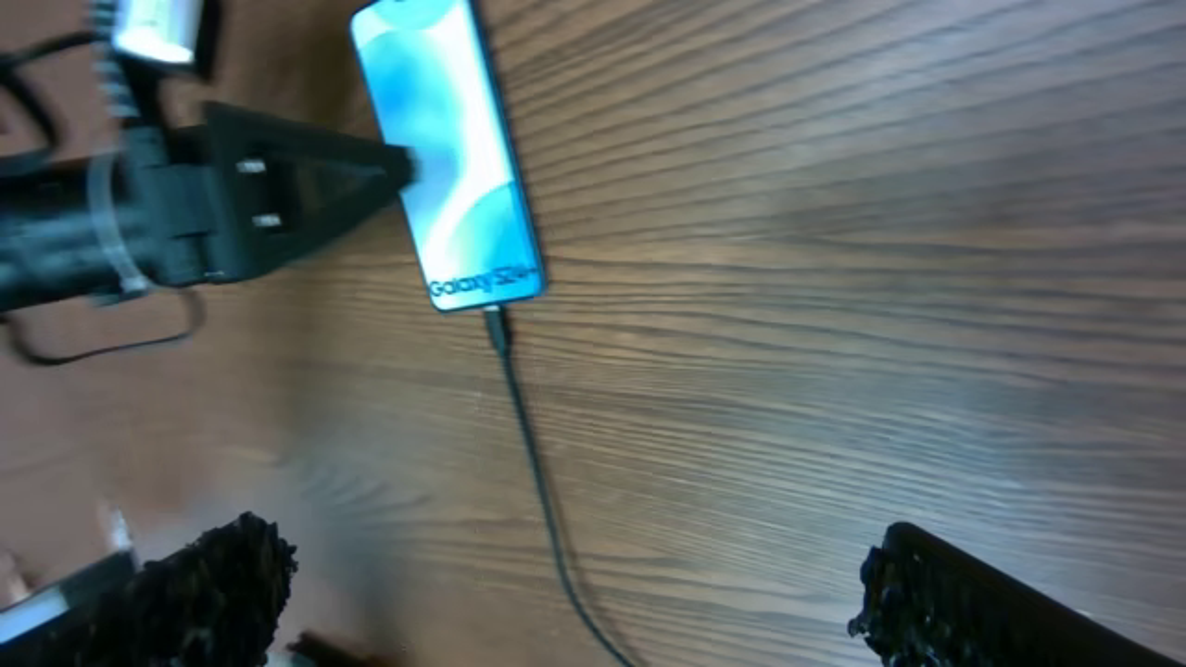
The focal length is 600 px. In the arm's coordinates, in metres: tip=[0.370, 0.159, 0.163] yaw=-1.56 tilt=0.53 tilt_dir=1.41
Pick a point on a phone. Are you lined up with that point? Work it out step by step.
Phone: pixel (417, 36)
Going straight down, the gripper lands at: (807, 295)
Gap right in the picture ≈ -0.187 m
Gap up in the picture ≈ 0.102 m
Picture right, in the arm's axes = (cos(yaw), sin(yaw)) = (cos(-1.56), sin(-1.56)) = (0.011, -1.000)
Picture up, in the arm's axes = (-sin(yaw), cos(yaw)) = (1.000, 0.011)
Move = gap right × picture right + gap up × picture up = -0.187 × (0.011, -1.000) + 0.102 × (1.000, 0.011) = (0.100, 0.188) m
New position = tip + move = (0.370, 0.159) + (0.100, 0.188) = (0.470, 0.347) m
Length of the move = √(0.100² + 0.188²) = 0.213 m
Lined up (within 0.02 m)? 0.213 ≥ 0.02, so no
